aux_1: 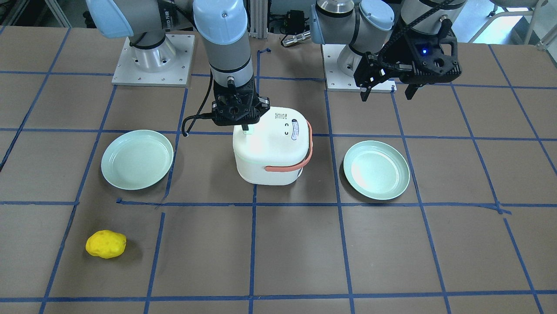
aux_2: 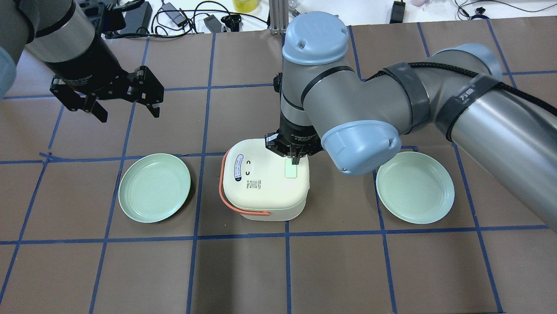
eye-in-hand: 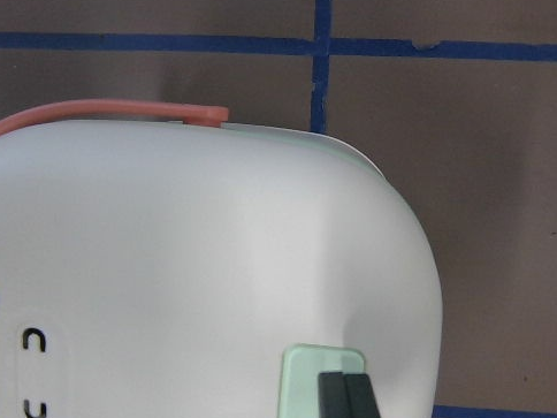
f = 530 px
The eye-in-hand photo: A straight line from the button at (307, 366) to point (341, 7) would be twenty-three centimetres long.
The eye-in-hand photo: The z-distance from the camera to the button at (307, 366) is seventeen centimetres.
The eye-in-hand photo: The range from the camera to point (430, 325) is seventeen centimetres.
